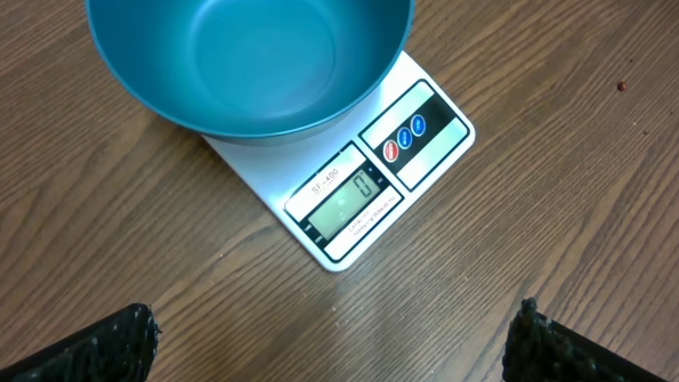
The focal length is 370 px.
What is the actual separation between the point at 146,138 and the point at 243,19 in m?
0.111

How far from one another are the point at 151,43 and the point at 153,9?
2.3 centimetres

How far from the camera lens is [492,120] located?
29.6cm

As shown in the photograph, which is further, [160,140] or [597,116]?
[597,116]

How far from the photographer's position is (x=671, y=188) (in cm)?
29.7

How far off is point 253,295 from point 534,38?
0.309m

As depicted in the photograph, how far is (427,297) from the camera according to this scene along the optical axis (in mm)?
265

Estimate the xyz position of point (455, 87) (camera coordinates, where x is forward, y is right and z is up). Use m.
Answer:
(0.300, 0.094, 0.084)

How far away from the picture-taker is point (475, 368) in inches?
10.14

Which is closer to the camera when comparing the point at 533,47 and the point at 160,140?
the point at 160,140

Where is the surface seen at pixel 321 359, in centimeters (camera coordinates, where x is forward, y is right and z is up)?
(25.1, -1.2, -11.5)

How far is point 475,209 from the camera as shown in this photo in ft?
0.921

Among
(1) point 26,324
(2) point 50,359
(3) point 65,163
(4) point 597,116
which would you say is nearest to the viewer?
(2) point 50,359

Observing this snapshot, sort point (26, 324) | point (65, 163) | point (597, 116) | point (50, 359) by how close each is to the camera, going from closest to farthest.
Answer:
point (50, 359) → point (26, 324) → point (65, 163) → point (597, 116)

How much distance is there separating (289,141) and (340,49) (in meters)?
0.091

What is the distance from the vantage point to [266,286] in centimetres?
25.7

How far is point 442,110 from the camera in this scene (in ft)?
0.902

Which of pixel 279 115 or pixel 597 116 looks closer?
pixel 279 115

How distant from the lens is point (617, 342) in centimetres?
26.9

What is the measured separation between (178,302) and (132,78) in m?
0.148

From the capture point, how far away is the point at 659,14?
329 millimetres

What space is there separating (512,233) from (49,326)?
331 mm

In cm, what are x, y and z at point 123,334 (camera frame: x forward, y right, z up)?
(8.1, -4.8, -3.2)
